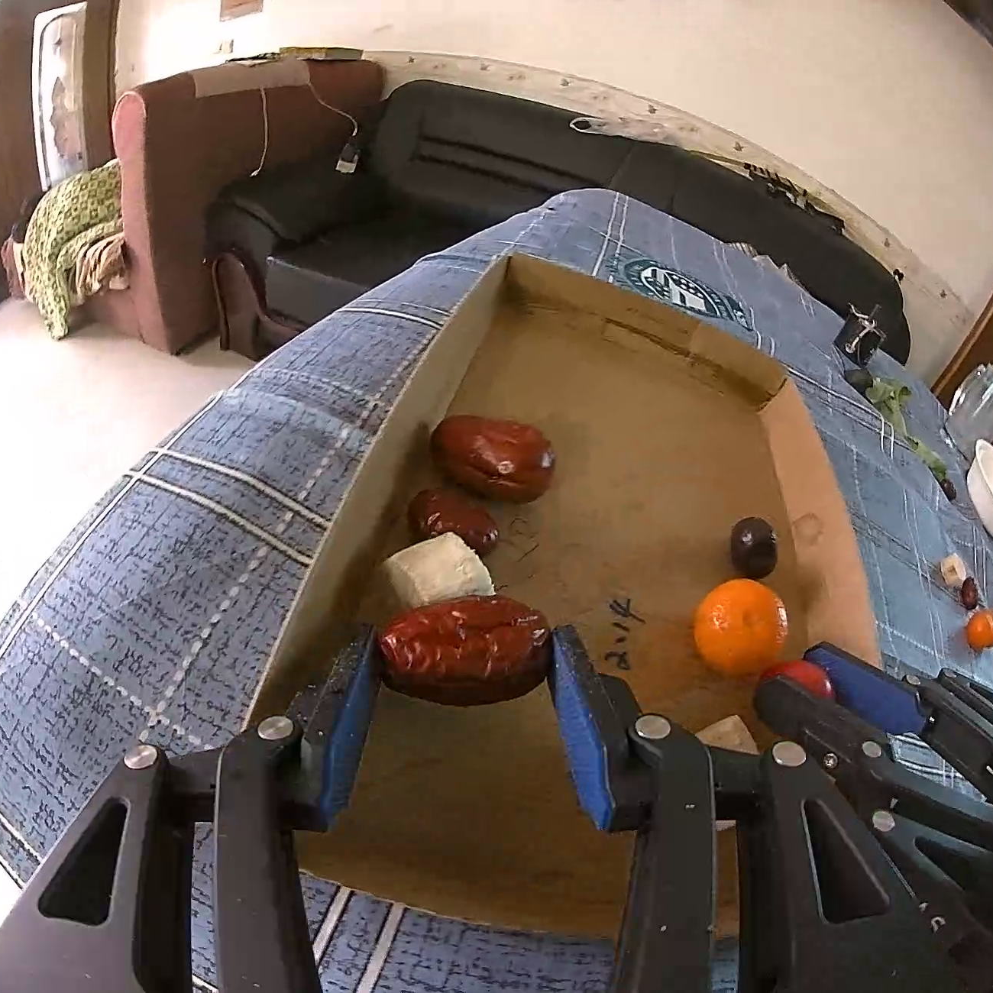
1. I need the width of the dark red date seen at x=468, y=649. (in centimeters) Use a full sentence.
Measured across, the dark red date seen at x=468, y=649 comes to 2.6 centimeters.
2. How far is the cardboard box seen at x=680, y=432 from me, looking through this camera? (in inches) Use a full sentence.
The estimated depth of the cardboard box seen at x=680, y=432 from the camera is 9.1 inches.
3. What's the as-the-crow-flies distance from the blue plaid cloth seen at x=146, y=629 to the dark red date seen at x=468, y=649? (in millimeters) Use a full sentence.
A straight line from the blue plaid cloth seen at x=146, y=629 to the dark red date seen at x=468, y=649 would be 102 millimeters long.
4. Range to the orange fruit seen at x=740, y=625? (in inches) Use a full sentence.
The depth of the orange fruit seen at x=740, y=625 is 5.3 inches.
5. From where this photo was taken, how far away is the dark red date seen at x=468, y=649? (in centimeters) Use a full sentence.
Along the camera's viewing axis, the dark red date seen at x=468, y=649 is 10.5 centimeters out.
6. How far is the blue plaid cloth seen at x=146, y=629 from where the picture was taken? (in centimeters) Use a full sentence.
The distance between the lens and the blue plaid cloth seen at x=146, y=629 is 12.0 centimeters.
